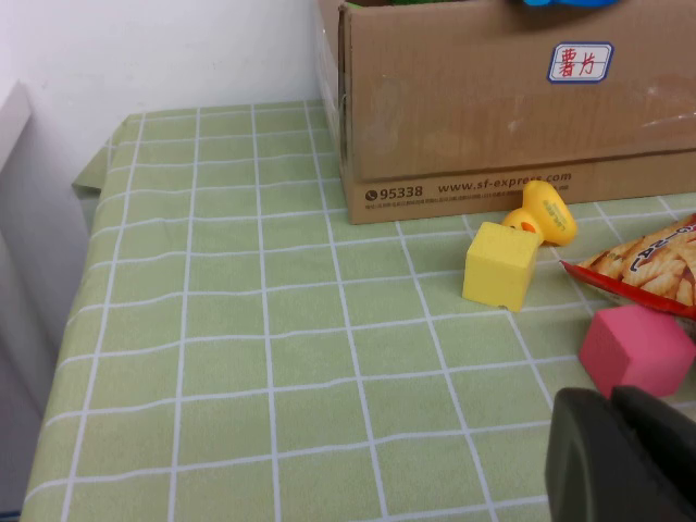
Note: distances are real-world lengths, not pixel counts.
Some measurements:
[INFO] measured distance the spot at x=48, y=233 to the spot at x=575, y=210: 504 millimetres
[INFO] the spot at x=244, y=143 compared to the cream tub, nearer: no cream tub in view
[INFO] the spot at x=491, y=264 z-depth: 375 millimetres
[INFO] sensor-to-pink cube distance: 322 millimetres
